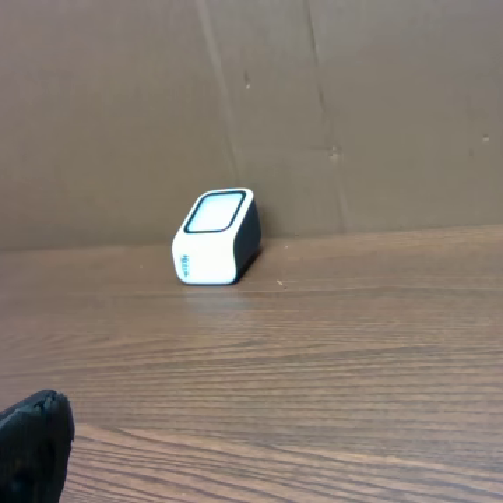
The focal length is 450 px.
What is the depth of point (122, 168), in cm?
74.2
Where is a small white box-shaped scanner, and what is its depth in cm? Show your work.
Pixel: (215, 246)
Edge pixels: (175, 236), (260, 236)
Size in pixels = 260 - 175 = 85 px
Actual size ≈ 11.3 cm
Distance = focal length * actual size / size in pixels = 450 * 11.3 / 85 = 59.8 cm
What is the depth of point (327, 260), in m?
0.593
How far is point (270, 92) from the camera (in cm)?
61.0
